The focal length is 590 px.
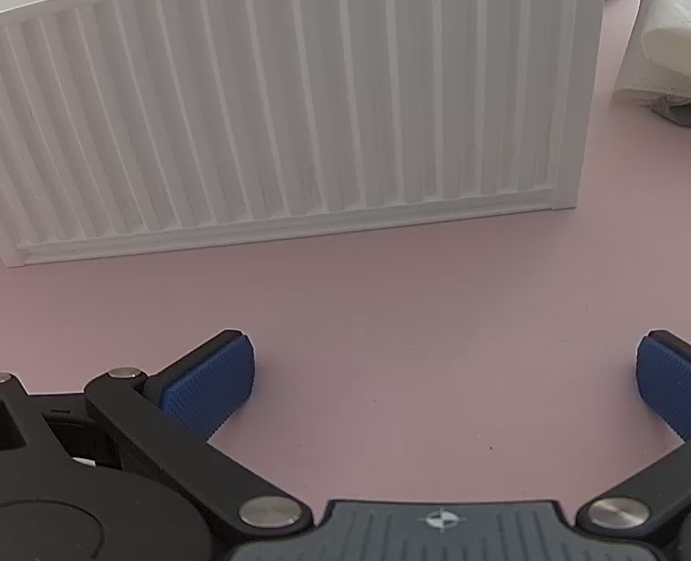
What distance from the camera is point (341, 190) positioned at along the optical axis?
0.19 m

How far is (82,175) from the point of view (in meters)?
0.18

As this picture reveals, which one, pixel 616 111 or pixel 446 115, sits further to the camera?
pixel 616 111

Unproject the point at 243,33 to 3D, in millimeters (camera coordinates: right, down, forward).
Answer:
(-29, -64, 147)

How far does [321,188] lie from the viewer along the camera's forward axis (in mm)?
185

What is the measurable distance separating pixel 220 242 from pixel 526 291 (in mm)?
102

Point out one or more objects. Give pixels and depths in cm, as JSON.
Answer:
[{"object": "pink cloth-covered desk", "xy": [441, 281], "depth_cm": 17.7}, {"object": "shipping container", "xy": [273, 94], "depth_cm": 16.0}]

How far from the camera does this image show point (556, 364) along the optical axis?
15.0 centimetres

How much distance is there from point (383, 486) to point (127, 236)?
121mm

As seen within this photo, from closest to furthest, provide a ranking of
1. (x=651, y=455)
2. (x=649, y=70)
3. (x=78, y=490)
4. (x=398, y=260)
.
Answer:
(x=78, y=490), (x=651, y=455), (x=398, y=260), (x=649, y=70)

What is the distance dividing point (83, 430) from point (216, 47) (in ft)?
0.34

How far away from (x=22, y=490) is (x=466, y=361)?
0.12 metres

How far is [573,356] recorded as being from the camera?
15.1 cm

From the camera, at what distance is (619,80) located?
9.09 inches

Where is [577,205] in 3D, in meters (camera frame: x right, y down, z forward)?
(0.080, -0.025, 0.193)

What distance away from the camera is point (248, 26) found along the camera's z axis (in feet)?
0.48

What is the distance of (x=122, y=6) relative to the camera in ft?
0.46

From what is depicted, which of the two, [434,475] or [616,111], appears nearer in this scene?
[434,475]
